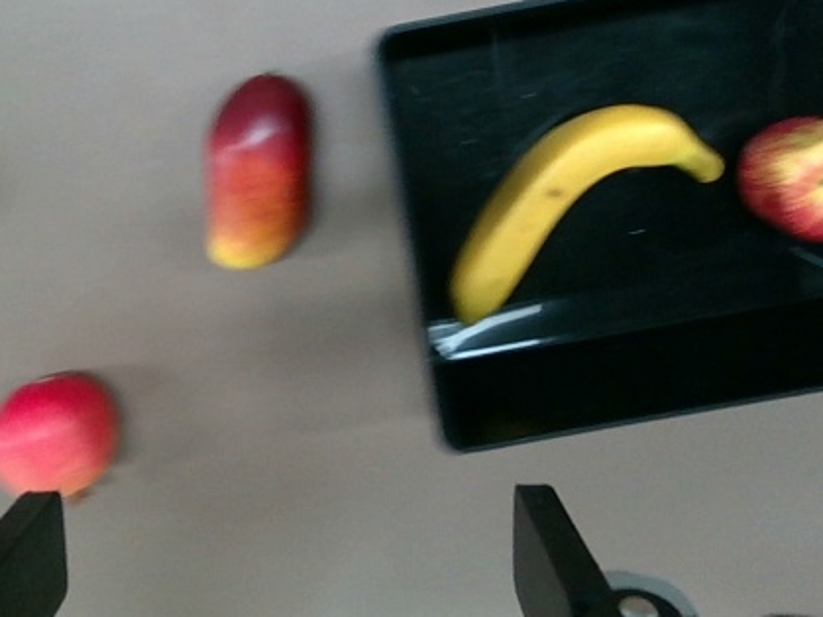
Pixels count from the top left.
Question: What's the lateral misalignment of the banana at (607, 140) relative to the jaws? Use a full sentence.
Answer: Centering the tool tip on the banana calls for a sideways translation of 7 in to the right.

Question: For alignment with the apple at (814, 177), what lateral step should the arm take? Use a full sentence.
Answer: Relative to the jaws, the side-to-side position of the apple at (814, 177) is 11 in to the right.

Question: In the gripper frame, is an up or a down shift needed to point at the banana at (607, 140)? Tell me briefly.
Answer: Go up.

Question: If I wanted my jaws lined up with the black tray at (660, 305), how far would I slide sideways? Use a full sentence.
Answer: For the fingers to line up with the black tray, the hand should shift 9 in to the right.

